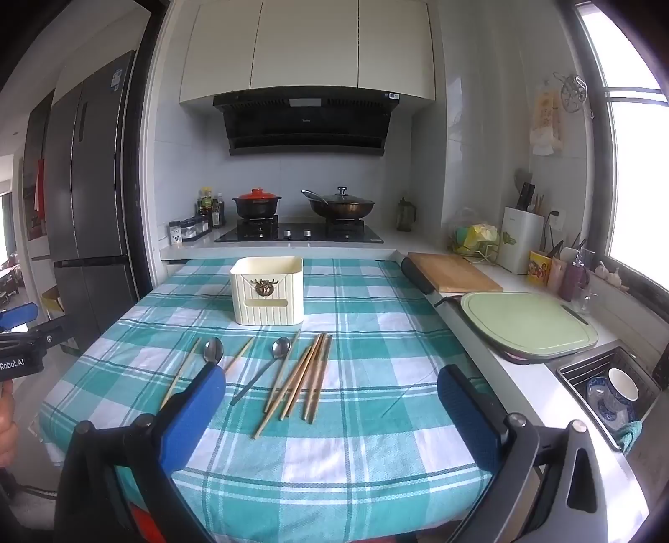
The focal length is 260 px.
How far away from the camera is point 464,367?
0.435 metres

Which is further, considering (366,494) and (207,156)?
(207,156)

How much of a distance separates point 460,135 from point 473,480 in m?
1.211

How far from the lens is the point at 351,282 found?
0.814 meters

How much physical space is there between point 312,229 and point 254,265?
2.341 ft

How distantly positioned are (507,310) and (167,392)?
723 mm

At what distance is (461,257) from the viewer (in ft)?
2.866

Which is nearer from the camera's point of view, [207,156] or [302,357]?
[302,357]

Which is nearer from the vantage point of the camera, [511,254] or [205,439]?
[205,439]

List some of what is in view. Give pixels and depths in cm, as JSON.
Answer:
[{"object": "wooden board", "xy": [454, 272], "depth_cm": 71.1}, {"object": "teal checked tablecloth", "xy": [368, 318], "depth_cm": 61.8}, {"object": "cream utensil holder", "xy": [268, 290], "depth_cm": 53.5}, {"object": "green board", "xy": [529, 322], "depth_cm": 44.7}]

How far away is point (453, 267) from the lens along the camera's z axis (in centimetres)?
75.6

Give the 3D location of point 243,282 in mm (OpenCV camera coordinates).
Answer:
(-184, -13, 524)

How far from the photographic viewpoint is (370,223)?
5.025 feet

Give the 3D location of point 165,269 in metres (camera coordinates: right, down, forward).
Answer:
(-0.754, -0.088, 0.999)

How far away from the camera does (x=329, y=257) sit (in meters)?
1.008

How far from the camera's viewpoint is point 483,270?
81.2cm

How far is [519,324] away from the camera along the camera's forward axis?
43.7 centimetres

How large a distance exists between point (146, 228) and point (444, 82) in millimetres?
1460
